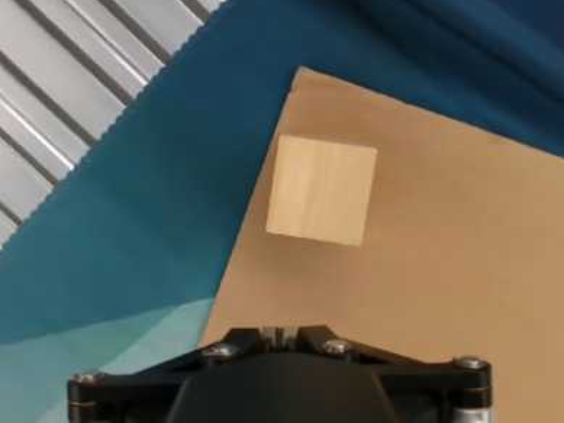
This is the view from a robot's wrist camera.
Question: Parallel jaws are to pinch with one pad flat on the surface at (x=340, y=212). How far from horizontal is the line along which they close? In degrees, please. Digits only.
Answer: 89

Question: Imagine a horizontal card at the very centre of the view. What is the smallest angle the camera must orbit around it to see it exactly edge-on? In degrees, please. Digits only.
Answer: 80

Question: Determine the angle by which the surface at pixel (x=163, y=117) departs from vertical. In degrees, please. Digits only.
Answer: 90

